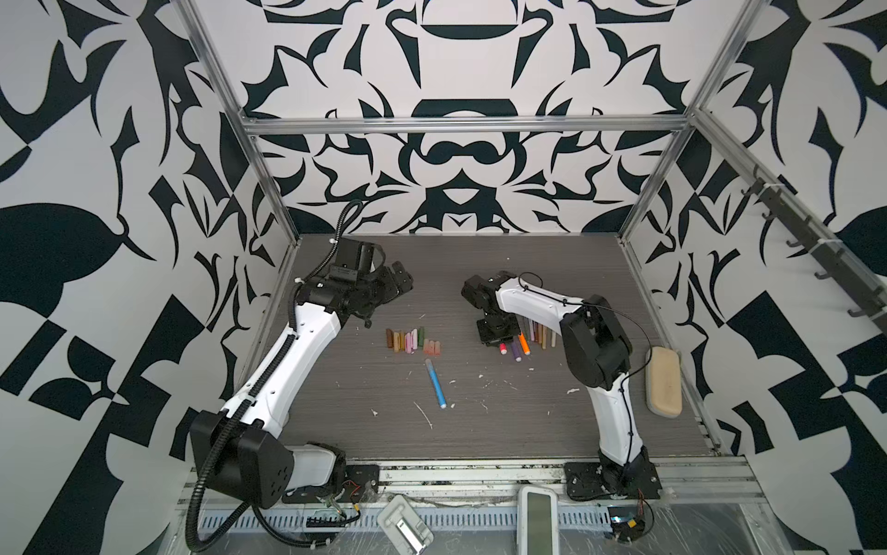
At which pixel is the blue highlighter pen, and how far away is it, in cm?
(430, 368), 90.6 cm
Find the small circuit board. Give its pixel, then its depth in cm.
(624, 521), 71.9 cm
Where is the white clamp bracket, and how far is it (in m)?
(398, 521), 0.688 m
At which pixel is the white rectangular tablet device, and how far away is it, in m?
(537, 527), 0.666 m
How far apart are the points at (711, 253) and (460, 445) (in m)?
0.777
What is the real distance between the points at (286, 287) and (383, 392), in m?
0.495
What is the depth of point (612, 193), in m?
1.151
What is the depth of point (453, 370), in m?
0.915
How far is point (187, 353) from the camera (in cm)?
76.4
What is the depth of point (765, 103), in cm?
73.8
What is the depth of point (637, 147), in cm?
102.4
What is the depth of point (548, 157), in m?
1.056
